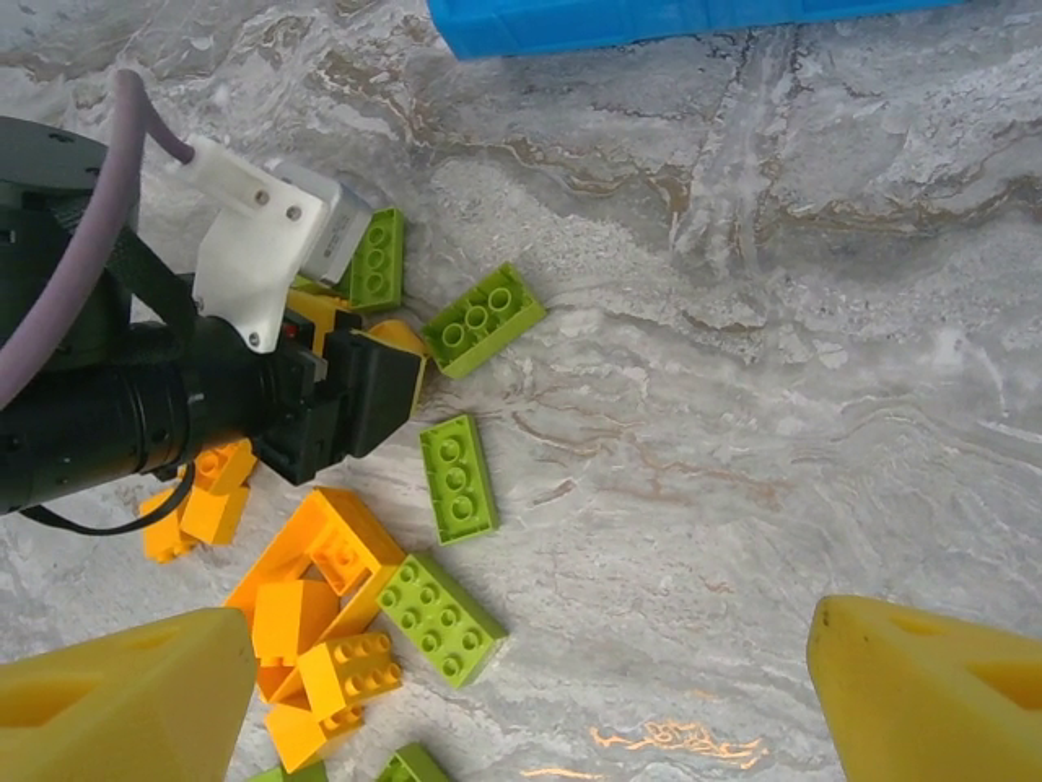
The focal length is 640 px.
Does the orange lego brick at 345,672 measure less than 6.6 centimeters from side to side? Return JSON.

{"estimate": true}

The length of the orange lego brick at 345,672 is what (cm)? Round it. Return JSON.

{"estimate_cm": 5}

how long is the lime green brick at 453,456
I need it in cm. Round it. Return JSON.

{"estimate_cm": 6}

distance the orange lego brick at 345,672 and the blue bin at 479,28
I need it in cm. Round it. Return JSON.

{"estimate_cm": 35}

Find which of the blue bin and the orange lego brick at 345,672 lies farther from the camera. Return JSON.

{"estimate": "blue bin"}

